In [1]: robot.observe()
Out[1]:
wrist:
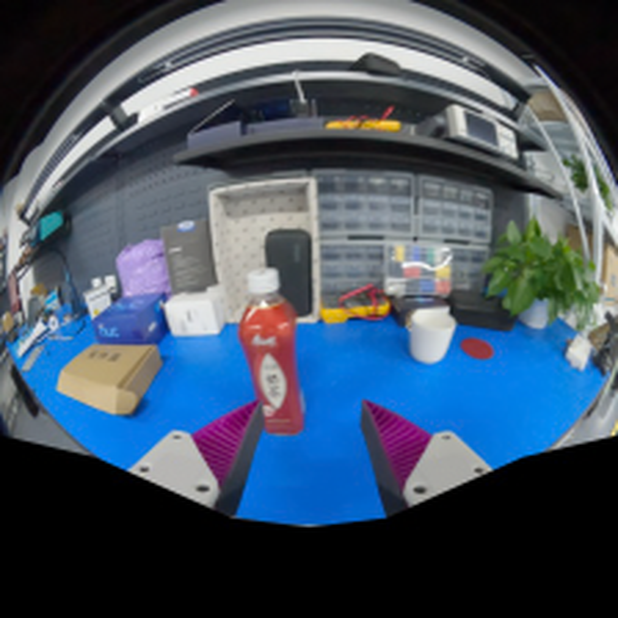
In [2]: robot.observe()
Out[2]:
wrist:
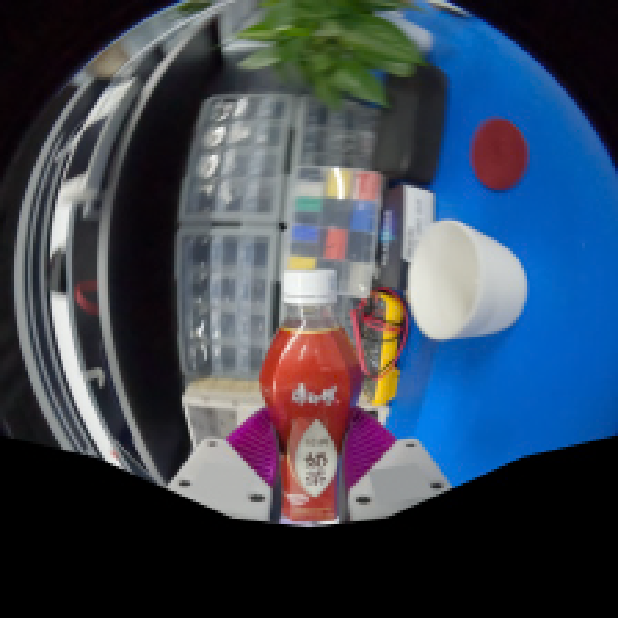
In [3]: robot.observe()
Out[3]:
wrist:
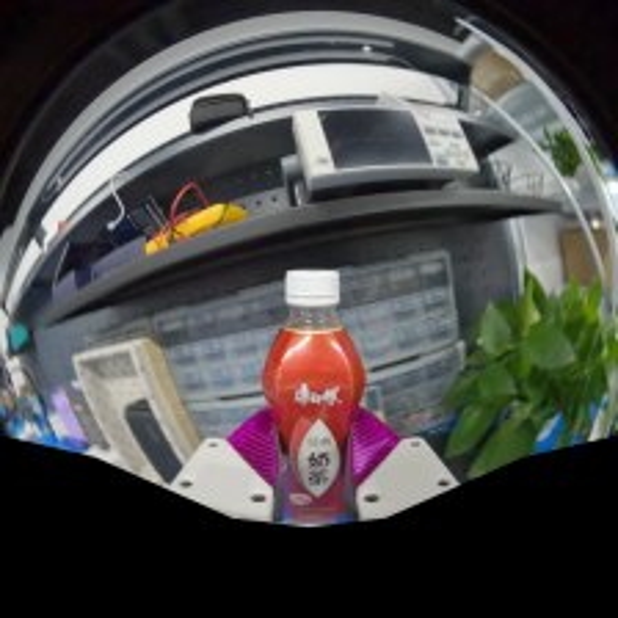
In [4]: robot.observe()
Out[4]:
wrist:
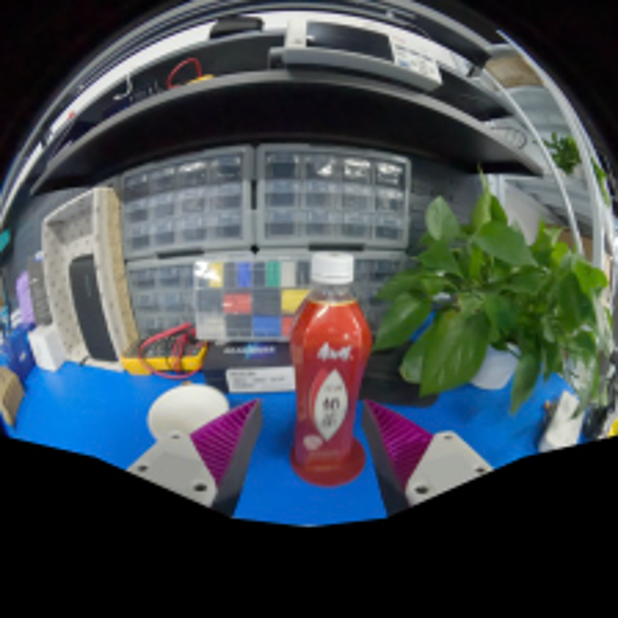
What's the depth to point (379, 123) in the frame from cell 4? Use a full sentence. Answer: The camera sees point (379, 123) in the frame from cell 4 at a depth of 324 millimetres.
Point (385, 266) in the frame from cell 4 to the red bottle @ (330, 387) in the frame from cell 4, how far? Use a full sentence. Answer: Point (385, 266) in the frame from cell 4 and the red bottle @ (330, 387) in the frame from cell 4 sit about 329 millimetres from each other.
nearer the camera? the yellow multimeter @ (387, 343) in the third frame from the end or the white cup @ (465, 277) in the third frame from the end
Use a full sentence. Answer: Between the yellow multimeter @ (387, 343) in the third frame from the end and the white cup @ (465, 277) in the third frame from the end, the one that comes first in depth is the white cup.
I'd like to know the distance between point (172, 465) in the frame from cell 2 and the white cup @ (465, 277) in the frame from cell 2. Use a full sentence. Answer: As the crow flies, point (172, 465) in the frame from cell 2 to the white cup @ (465, 277) in the frame from cell 2 is 639 millimetres.
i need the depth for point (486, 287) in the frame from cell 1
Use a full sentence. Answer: From the lens, point (486, 287) in the frame from cell 1 is about 653 millimetres away.
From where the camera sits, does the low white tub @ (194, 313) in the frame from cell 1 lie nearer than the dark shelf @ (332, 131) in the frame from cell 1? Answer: No
